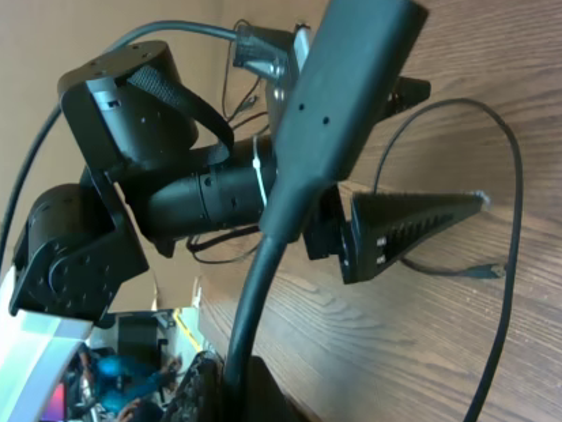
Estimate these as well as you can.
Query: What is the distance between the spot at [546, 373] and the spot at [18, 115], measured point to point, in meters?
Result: 0.900 m
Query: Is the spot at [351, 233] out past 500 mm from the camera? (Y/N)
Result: N
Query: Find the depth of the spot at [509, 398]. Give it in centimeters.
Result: 40.5 cm
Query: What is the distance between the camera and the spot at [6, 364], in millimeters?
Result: 269 mm
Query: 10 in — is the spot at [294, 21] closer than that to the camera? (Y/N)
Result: N
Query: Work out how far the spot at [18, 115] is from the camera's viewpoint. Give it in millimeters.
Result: 808 mm
